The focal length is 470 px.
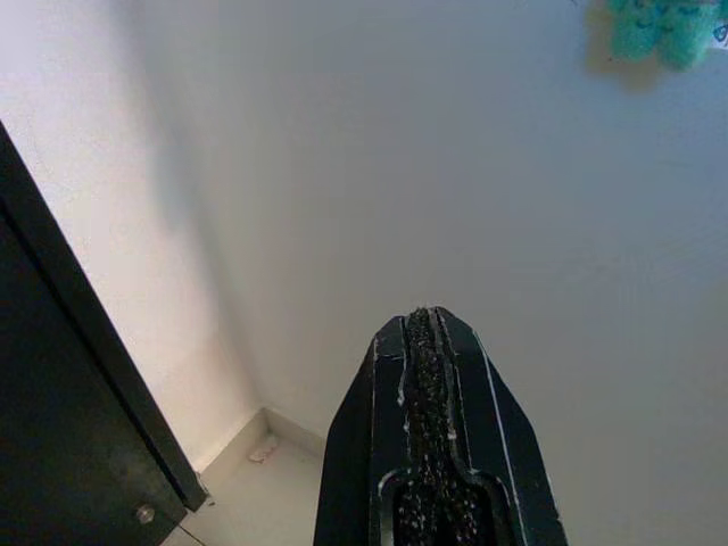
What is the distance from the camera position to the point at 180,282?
766mm

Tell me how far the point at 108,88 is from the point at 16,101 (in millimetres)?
104

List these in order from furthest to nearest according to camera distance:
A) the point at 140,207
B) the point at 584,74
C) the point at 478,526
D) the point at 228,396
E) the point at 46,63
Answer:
the point at 228,396 > the point at 140,207 > the point at 46,63 > the point at 584,74 > the point at 478,526

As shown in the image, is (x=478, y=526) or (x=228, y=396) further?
(x=228, y=396)

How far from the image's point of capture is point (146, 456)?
807mm

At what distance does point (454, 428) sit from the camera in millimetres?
70

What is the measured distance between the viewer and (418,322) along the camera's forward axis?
9.6 cm

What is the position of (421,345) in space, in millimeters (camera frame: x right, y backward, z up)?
(10, -88, -13)

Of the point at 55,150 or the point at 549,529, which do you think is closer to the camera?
the point at 549,529

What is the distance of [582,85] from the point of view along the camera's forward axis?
34.7 cm

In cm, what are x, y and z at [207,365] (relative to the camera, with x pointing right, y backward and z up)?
(-30.3, -87.0, -17.0)

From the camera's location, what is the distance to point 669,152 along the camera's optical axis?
1.114 ft

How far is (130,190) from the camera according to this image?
0.649 m

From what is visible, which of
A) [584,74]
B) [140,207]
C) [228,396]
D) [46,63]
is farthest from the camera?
[228,396]

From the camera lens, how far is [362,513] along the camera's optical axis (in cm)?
6.2

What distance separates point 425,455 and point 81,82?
663 millimetres

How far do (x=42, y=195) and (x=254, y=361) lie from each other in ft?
1.656

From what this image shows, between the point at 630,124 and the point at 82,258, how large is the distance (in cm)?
65.3

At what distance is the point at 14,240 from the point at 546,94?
58.9 centimetres

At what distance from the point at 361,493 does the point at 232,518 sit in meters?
1.023

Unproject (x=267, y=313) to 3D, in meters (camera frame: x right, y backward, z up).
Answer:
(-0.178, -0.819, -0.067)

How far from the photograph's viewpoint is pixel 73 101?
558mm

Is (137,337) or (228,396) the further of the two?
(228,396)
